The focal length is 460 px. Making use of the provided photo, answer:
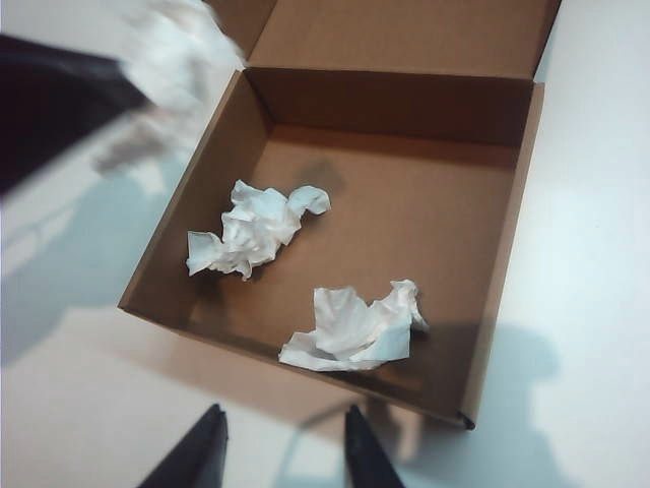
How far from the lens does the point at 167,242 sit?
292 mm

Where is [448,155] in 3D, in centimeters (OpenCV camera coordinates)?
(8.1, -6.0, 31.7)

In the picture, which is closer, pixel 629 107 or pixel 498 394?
pixel 498 394

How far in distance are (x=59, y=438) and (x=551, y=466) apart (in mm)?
313

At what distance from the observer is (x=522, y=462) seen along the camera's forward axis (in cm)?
23.4

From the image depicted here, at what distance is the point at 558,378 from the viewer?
245 millimetres

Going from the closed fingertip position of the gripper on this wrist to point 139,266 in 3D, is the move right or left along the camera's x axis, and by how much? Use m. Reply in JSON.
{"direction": "left", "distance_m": 0.107}

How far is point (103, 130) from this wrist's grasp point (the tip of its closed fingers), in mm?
131

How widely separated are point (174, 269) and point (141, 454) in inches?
4.72

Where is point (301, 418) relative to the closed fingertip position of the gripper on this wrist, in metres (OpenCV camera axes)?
(-0.009, 0.068, 0.181)

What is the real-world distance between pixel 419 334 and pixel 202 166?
0.585 ft

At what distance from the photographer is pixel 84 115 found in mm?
164

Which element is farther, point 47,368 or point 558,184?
point 47,368

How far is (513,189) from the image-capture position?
0.230 m

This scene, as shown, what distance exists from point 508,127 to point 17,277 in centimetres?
40.9

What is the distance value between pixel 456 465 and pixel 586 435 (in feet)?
0.216

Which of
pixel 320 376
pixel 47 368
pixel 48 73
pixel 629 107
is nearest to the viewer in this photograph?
pixel 48 73

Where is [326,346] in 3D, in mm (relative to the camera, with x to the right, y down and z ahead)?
(-2, 52, 232)

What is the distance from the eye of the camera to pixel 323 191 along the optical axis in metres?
0.328

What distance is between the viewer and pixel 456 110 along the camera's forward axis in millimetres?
294

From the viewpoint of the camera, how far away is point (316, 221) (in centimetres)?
32.8

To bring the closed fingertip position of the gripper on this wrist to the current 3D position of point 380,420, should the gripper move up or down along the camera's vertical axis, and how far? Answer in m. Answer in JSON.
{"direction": "down", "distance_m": 0.064}

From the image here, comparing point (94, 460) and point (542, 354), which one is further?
point (94, 460)

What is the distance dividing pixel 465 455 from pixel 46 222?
392 mm

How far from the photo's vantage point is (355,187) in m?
0.329

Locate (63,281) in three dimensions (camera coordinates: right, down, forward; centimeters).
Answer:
(-21.9, 3.2, 38.1)

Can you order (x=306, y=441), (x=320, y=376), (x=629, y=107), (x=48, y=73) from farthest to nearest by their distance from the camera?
(x=629, y=107) → (x=306, y=441) → (x=320, y=376) → (x=48, y=73)
